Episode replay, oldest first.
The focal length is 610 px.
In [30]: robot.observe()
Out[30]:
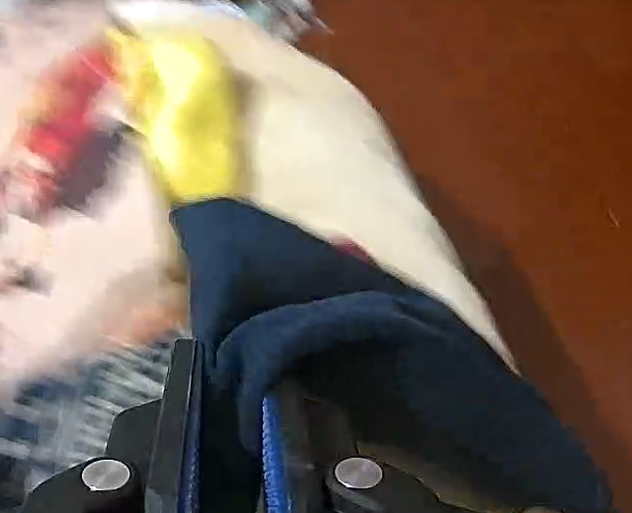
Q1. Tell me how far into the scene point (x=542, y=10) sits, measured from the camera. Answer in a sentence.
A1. It's about 116.9cm away.

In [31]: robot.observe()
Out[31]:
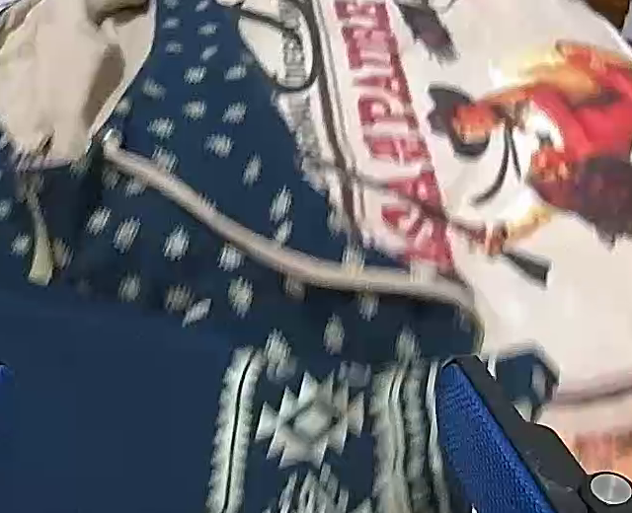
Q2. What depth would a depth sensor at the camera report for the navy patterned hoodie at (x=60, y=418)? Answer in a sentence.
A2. I'd estimate 23.4cm.

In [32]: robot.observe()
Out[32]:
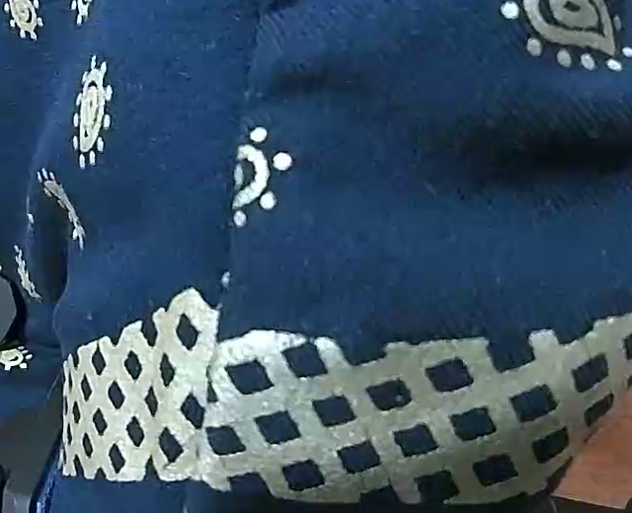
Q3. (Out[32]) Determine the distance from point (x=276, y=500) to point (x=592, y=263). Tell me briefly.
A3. About 3.9cm, straight-line.

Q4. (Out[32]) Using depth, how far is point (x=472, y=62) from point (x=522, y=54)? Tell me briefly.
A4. roughly 0.5cm

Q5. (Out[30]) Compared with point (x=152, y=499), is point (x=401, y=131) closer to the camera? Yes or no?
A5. No

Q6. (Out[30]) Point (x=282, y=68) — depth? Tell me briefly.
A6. Maybe 50.7cm.

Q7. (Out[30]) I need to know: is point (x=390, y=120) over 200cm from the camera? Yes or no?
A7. No

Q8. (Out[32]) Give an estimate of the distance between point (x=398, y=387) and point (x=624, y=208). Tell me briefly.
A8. Around 2.8cm, point to point.

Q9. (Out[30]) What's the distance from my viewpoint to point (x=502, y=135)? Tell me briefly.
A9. Close to 103.9cm.

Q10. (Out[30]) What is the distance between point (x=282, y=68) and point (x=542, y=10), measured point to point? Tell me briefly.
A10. Roughly 91.8cm.

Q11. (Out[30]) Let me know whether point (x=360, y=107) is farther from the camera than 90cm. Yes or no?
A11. No

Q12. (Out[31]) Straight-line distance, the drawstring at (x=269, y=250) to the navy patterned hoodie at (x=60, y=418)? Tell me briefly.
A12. ~11.4cm

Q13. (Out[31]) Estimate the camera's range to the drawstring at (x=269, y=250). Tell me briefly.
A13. 25.3cm from the camera.

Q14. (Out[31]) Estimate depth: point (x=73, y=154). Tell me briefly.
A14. Roughly 25.6cm.

